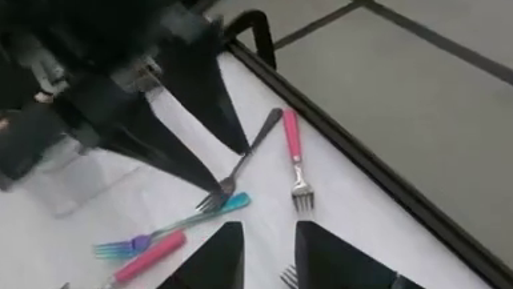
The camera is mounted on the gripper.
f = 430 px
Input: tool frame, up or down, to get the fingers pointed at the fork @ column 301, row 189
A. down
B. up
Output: A
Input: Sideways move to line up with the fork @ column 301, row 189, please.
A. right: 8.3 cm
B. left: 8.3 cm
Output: A
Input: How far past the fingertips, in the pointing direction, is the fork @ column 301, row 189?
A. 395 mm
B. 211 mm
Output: A
